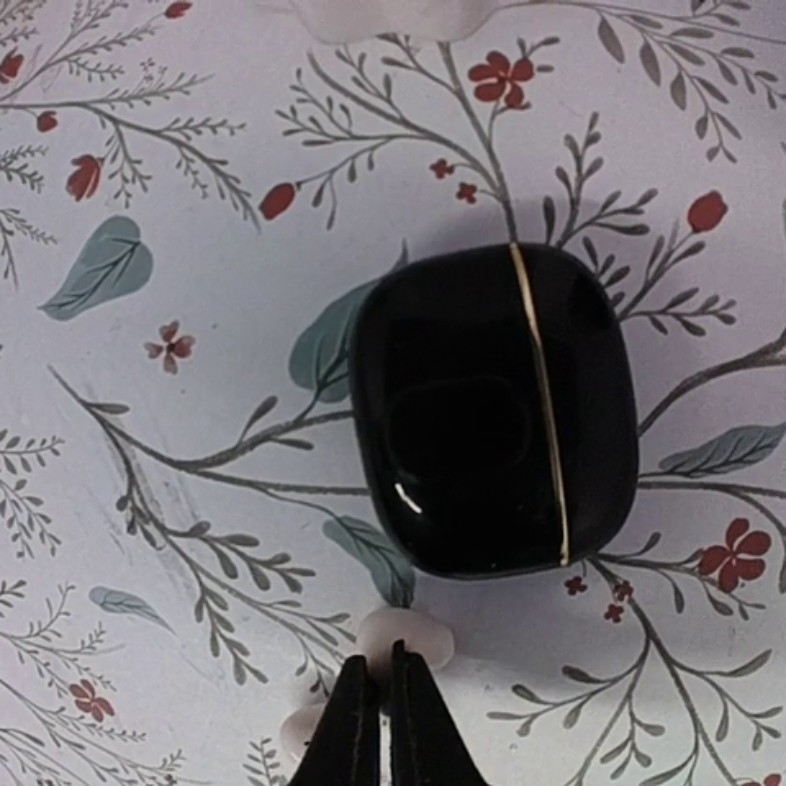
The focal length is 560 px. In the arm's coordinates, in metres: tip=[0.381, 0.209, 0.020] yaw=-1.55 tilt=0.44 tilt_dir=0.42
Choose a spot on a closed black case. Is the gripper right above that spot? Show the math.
Closed black case: pixel (492, 410)
Where the gripper would land: (394, 641)
Error right in the image ≈ 0.019 m
Error up in the image ≈ 0.050 m
Image right, in the arm's axes = (cos(yaw), sin(yaw)) = (cos(-1.55), sin(-1.55)) = (0.021, -1.000)
Image up, in the arm's axes = (-sin(yaw), cos(yaw)) = (1.000, 0.021)
Move = error right × image right + error up × image up = 0.019 × (0.021, -1.000) + 0.050 × (1.000, 0.021) = (0.050, -0.018) m
Goal = tip + move = (0.381, 0.209) + (0.050, -0.018) = (0.431, 0.191) m
Length of the move = √(0.050² + (-0.018)²) = 0.053 m
Lined up (within 0.02 m)? 0.053 ≥ 0.02, so no
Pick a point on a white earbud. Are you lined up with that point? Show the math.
White earbud: pixel (415, 631)
Where the gripper would land: (394, 641)
Error right in the image ≈ 0.005 m
Error up in the image ≈ 0.005 m
Image right, in the arm's axes = (cos(yaw), sin(yaw)) = (cos(-1.55), sin(-1.55)) = (0.021, -1.000)
Image up, in the arm's axes = (-sin(yaw), cos(yaw)) = (1.000, 0.021)
Move = error right × image right + error up × image up = 0.005 × (0.021, -1.000) + 0.005 × (1.000, 0.021) = (0.005, -0.005) m
Goal = tip + move = (0.381, 0.209) + (0.005, -0.005) = (0.386, 0.204) m
Length of the move = √(0.005² + (-0.005)²) = 0.007 m
Lined up (within 0.02 m)? 0.007 < 0.02, so yes
